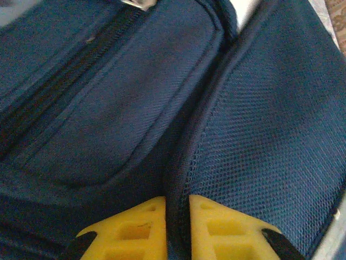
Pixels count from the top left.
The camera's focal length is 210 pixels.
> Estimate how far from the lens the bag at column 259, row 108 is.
Close to 136mm.
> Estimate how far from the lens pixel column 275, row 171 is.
Close to 126mm.
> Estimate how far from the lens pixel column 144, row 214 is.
Close to 74mm.
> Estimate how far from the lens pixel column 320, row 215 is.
Close to 133mm.
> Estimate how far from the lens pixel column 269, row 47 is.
Close to 152mm.
